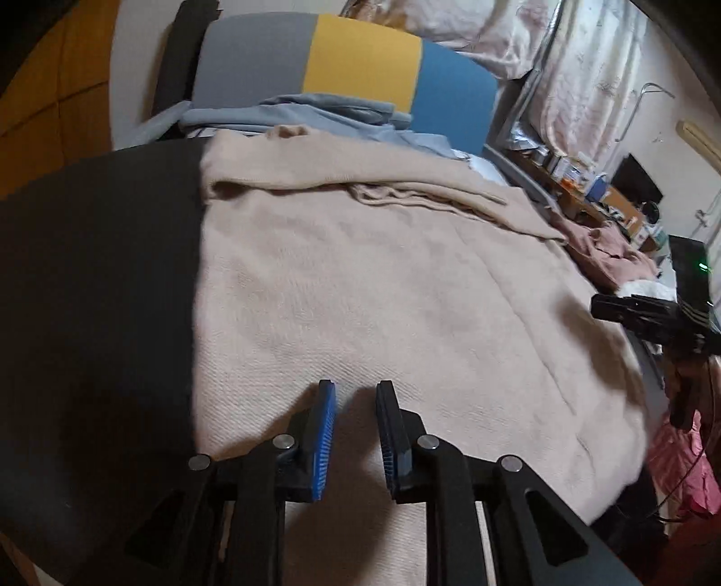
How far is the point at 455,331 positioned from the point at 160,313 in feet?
0.601

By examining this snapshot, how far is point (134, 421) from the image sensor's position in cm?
9.5

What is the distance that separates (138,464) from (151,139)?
27.37 inches

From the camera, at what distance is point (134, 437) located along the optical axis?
0.090 metres

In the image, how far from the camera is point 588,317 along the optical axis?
239 millimetres

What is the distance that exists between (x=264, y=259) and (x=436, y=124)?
999 mm

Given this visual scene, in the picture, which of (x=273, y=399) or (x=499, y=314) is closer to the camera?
(x=273, y=399)

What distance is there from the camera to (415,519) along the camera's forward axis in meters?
0.096

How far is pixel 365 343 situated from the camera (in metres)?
0.151

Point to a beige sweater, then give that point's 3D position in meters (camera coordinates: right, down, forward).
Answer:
(360,293), at (0.004, -0.013, 0.173)

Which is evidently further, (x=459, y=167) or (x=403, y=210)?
(x=459, y=167)

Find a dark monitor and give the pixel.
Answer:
(637,180)

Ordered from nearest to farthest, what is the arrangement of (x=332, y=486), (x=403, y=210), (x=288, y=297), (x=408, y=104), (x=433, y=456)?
(x=433, y=456), (x=332, y=486), (x=288, y=297), (x=403, y=210), (x=408, y=104)

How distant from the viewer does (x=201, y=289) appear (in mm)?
145

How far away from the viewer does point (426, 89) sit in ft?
2.371

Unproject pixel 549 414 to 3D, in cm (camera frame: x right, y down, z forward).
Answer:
(13.4, 6.9, 14.8)

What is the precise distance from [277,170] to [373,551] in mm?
287

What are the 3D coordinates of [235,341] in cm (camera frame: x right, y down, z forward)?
(-6.0, 1.4, 13.0)

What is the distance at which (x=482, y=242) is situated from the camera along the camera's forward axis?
25.9 cm
